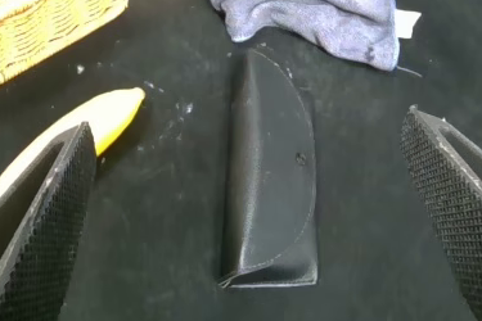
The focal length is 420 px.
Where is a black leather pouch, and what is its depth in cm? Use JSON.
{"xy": [269, 245], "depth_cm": 26.4}
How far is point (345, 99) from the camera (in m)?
0.37
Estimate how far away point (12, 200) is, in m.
0.09
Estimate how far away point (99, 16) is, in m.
0.34
